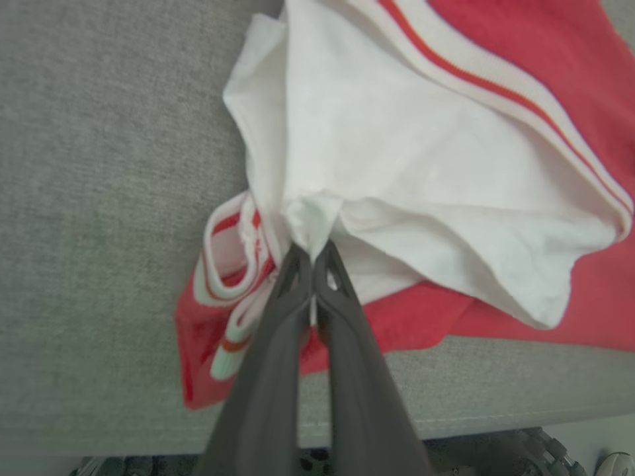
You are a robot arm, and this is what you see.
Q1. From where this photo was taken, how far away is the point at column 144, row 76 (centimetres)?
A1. 8.8 centimetres

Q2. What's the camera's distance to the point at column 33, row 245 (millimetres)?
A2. 83 millimetres

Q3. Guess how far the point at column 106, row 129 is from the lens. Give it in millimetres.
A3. 87 millimetres

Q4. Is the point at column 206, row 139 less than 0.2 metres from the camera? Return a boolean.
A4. true

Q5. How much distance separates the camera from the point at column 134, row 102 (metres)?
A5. 0.088 metres

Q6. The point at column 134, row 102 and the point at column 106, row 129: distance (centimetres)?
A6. 1.1 centimetres

